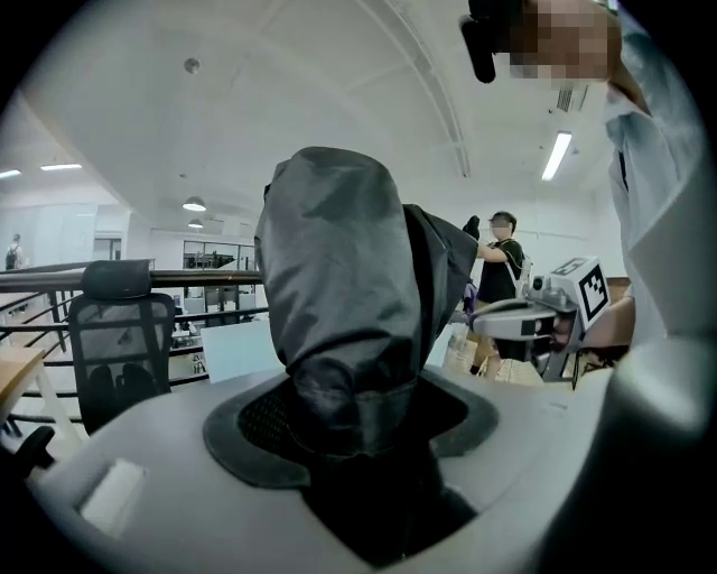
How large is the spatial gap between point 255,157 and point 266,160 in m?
0.25

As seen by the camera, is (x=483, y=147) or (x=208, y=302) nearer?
(x=483, y=147)

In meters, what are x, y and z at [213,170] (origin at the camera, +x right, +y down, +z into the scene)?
(-3.468, -2.770, 2.932)

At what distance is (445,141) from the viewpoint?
2504 mm

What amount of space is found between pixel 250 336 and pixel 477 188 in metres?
4.87

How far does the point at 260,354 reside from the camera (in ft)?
1.76

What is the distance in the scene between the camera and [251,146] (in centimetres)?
256.6

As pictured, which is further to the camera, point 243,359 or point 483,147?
point 483,147

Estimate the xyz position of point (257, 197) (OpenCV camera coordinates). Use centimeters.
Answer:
(-322.1, -283.2, 475.3)

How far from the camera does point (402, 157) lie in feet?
10.67

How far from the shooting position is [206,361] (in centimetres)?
42.0

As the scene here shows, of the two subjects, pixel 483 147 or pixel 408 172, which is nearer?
pixel 483 147

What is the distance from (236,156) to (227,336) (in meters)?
4.25

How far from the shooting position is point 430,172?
3694 mm

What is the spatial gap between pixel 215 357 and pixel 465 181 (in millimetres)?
5044

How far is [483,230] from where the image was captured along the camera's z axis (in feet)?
10.73

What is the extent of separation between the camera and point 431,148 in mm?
2794

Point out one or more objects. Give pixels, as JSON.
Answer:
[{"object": "umbrella", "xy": [335, 269]}]
